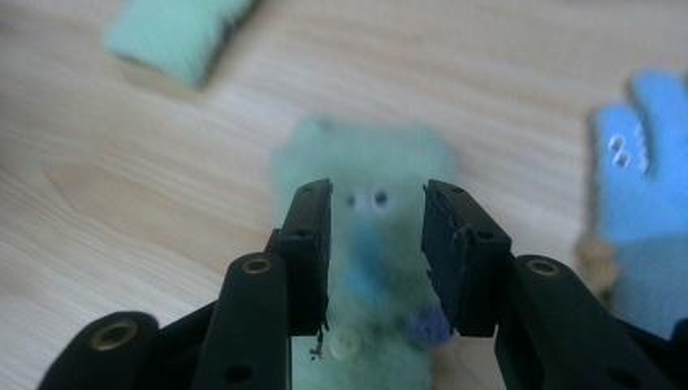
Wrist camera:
depth of the surface at column 59, row 239:
15.2 cm
the surface at column 232, row 176 depth estimate:
15.5 cm
farther from viewpoint the surface at column 620, row 119 vs the surface at column 224, row 73:
the surface at column 224, row 73
lens-to-surface at column 67, row 317 distance:
14.1 cm
lens-to-surface at column 33, row 96 distance:
17.7 cm
depth at the surface at column 484, row 155:
14.8 cm
